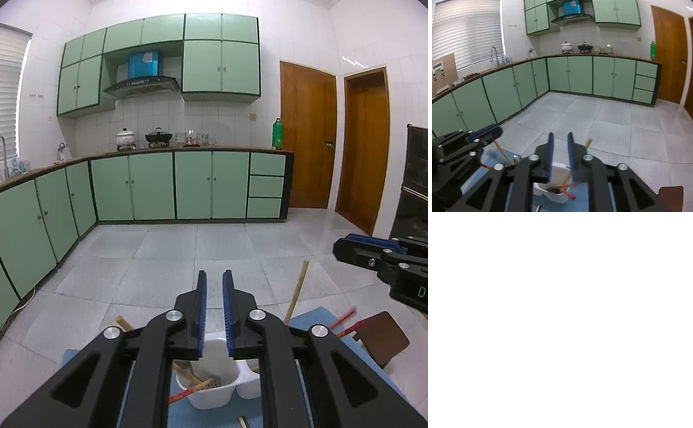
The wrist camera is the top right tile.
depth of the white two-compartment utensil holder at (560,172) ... 0.24 metres.
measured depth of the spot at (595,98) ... 1.98 metres.
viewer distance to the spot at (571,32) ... 2.10 metres.
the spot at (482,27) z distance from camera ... 1.22 metres.
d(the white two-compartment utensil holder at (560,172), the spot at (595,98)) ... 1.87 metres.
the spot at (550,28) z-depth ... 1.88 metres.
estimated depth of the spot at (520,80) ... 1.64 metres.
